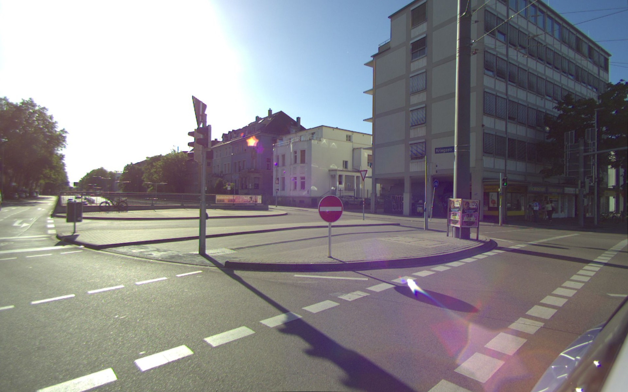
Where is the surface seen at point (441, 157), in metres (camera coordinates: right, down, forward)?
(11.28, -2.90, 27.79)

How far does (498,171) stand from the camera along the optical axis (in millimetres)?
26074

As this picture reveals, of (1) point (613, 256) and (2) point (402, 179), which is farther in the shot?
(2) point (402, 179)

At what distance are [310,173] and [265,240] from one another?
35.5m

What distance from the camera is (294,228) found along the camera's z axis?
45.6 feet

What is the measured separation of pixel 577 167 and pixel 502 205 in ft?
24.3

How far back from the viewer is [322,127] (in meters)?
46.8

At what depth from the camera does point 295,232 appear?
1205cm

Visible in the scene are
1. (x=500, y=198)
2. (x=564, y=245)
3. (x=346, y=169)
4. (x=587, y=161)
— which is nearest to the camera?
(x=564, y=245)

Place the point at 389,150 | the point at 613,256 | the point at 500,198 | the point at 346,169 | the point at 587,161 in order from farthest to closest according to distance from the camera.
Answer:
the point at 346,169 → the point at 389,150 → the point at 500,198 → the point at 587,161 → the point at 613,256

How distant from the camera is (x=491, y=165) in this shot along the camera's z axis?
25340mm

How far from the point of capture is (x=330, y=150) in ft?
155

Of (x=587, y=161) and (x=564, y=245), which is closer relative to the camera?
(x=564, y=245)

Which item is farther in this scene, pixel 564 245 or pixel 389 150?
pixel 389 150

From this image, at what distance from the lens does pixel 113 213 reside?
2143cm

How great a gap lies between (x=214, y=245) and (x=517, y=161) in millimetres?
27533

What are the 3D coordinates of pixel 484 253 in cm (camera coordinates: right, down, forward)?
(448, 150, 830)

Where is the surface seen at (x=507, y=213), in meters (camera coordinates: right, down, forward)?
(16.19, 1.66, 26.65)

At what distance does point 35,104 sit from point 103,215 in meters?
64.2

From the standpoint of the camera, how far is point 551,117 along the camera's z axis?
28419mm

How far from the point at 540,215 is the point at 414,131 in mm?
11908

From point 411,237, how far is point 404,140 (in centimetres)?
2341

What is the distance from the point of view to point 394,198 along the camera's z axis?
34350mm
